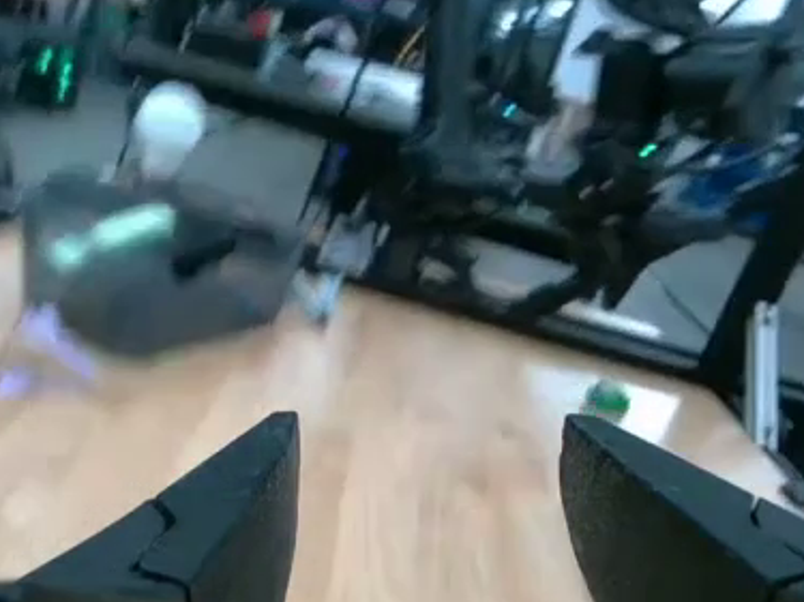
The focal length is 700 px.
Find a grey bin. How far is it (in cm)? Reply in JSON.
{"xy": [168, 292], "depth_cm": 46.7}
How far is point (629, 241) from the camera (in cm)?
53.9
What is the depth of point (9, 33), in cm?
401.6
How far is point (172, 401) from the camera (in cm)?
44.1
